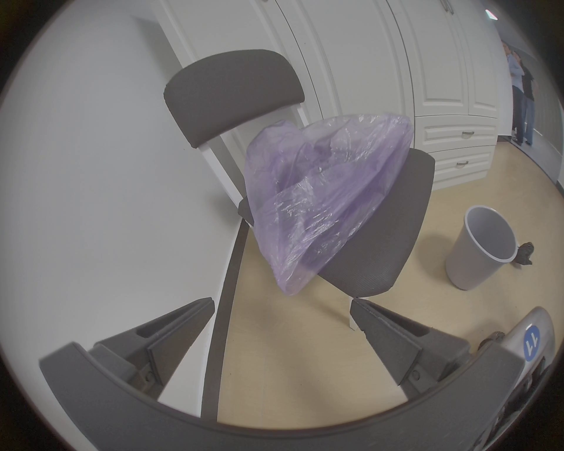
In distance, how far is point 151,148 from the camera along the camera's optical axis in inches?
17.17

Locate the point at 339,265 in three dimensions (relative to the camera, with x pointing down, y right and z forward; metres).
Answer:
(0.045, 0.067, 0.168)

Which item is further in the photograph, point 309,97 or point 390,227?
point 309,97

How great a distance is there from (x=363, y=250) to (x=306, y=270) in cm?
7.3

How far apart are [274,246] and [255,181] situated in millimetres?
131

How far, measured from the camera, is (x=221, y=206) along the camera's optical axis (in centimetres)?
82.1

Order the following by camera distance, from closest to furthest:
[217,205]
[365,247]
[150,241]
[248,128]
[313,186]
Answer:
[365,247]
[313,186]
[150,241]
[248,128]
[217,205]

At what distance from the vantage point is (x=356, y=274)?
153mm

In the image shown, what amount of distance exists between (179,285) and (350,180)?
597 mm

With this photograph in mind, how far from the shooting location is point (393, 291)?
457 mm

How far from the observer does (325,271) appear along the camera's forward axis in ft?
0.568

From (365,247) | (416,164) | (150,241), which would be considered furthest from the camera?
(150,241)

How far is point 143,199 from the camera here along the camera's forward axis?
39.7 cm

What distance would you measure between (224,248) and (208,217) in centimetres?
18.1

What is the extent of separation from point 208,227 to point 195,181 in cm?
23.2

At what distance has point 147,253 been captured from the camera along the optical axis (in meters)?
0.380

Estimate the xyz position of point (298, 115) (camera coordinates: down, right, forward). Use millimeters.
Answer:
(-372, 56, 443)

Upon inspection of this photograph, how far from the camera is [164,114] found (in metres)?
0.494

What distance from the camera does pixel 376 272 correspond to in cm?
14.5

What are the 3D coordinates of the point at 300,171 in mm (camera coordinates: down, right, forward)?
(-94, 31, 248)

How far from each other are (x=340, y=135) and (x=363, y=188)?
0.161 meters

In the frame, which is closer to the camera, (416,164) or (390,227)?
(390,227)
